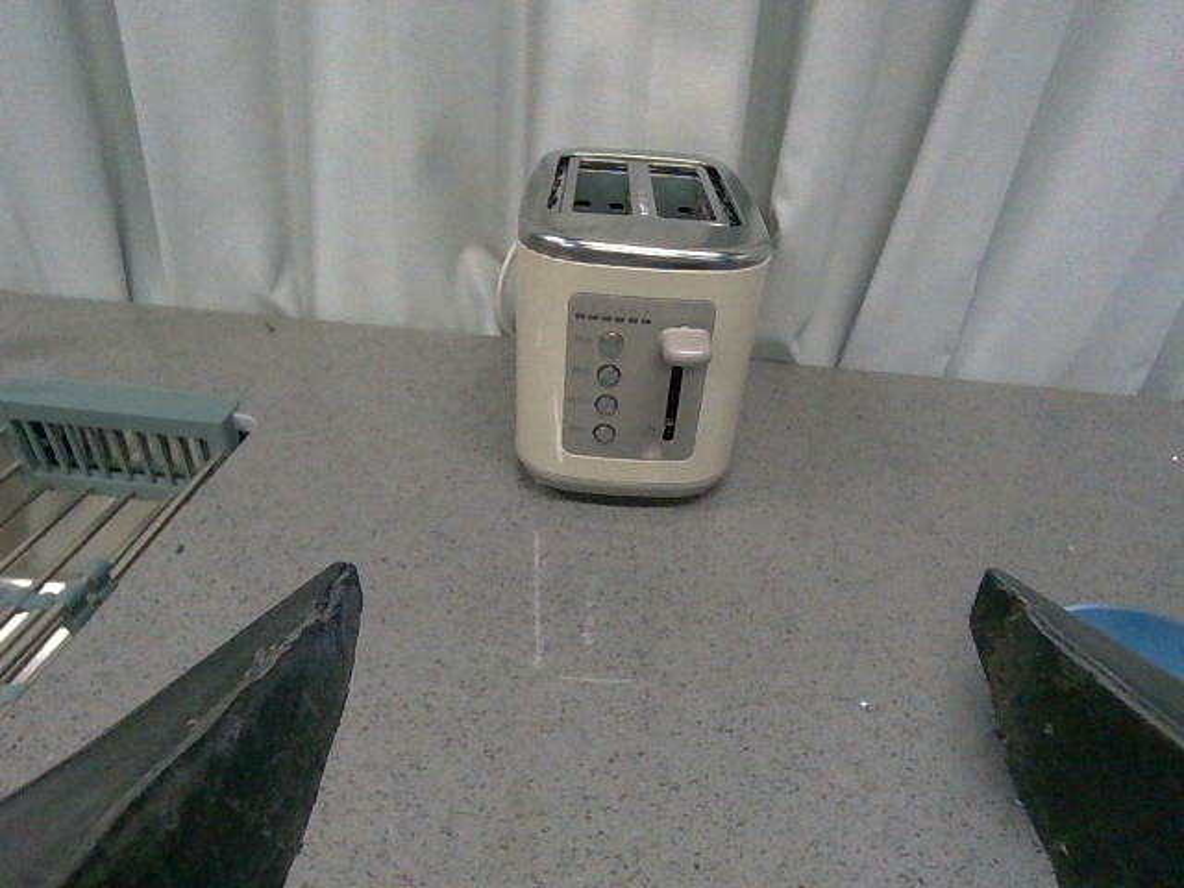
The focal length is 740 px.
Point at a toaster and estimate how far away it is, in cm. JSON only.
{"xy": [639, 258], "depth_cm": 40.9}
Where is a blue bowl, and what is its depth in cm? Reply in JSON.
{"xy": [1153, 637], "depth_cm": 36.6}
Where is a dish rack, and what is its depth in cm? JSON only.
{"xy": [100, 461], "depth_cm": 60.7}
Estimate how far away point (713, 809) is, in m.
0.328
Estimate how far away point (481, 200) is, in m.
0.668
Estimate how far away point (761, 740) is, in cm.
36.0
